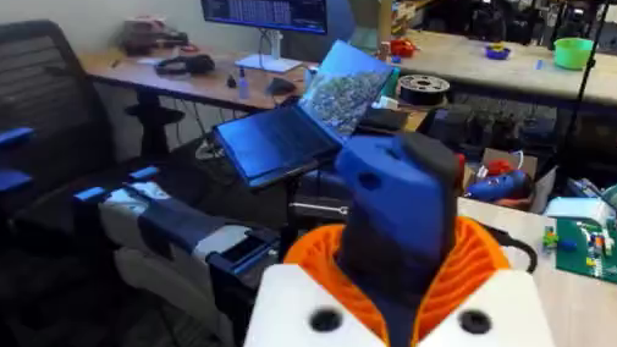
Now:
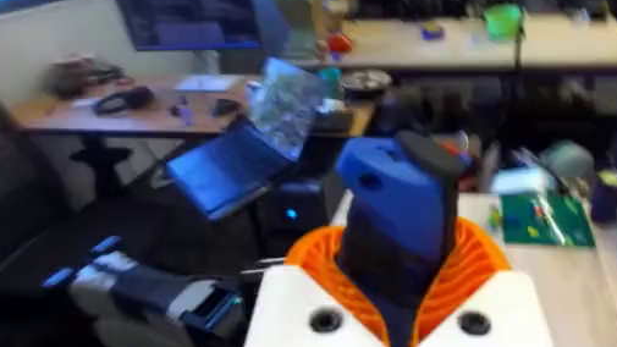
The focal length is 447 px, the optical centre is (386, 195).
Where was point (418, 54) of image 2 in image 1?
[480, 70]
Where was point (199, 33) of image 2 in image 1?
[268, 12]
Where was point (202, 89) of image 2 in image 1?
[261, 67]
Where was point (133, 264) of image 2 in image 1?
[167, 197]
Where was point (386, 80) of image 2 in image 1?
[445, 87]
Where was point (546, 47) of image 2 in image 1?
[613, 85]
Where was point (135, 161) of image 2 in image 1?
[183, 127]
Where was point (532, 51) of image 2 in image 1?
[597, 87]
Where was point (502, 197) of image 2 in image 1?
[558, 221]
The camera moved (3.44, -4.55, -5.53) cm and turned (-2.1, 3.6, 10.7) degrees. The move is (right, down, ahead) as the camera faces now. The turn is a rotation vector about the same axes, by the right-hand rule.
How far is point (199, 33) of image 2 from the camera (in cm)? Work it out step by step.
Same point in image 1: (268, 12)
Lens distortion: small
Corrected for the turn = (268, 12) rotated by (2.1, -3.6, -10.7) degrees = (201, 17)
Parallax in y = 17 - 33 = -16 px
Pixels from centre = 17 - 195 = -178 px
Depth = (focal length · move down - pixels from centre · move ahead) / parallax = (447 · (-4.55) - (-178) · (-5.53)) / (-16) = (-2033.85 - 984.34) / (-16) = -3018.19 / (-16) = 188.6 cm
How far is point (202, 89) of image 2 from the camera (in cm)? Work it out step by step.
Same point in image 1: (261, 67)
Lens distortion: small
Corrected for the turn = (261, 67) rotated by (2.1, -3.6, -10.7) degrees = (205, 75)
Parallax in y = 75 - 89 = -14 px
Pixels from centre = 75 - 195 = -120 px
Depth = (focal length · move down - pixels from centre · move ahead) / parallax = (447 · (-4.55) - (-120) · (-5.53)) / (-14) = (-2033.85 - 663.6) / (-14) = -2697.45 / (-14) = 192.7 cm
